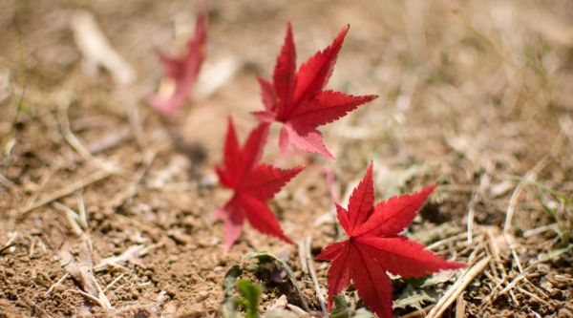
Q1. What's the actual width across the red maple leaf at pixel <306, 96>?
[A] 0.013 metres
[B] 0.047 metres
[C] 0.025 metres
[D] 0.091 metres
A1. [B]

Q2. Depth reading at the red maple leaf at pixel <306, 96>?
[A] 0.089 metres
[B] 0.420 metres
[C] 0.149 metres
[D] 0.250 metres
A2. [C]

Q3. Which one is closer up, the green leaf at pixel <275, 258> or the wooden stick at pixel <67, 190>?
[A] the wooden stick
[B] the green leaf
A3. [B]

